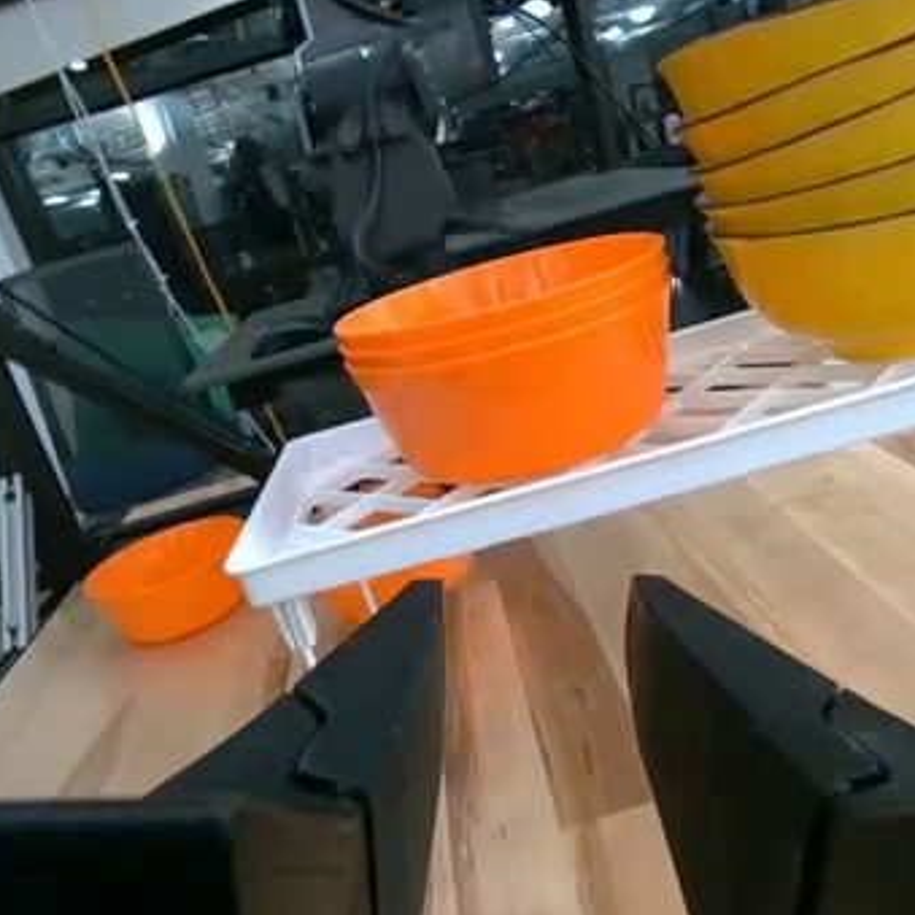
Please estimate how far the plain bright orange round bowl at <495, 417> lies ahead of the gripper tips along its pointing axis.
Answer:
Still 16.4 centimeters.
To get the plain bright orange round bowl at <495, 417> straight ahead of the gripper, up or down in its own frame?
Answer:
Move down.
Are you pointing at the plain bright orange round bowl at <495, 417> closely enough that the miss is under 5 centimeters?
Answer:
Yep.
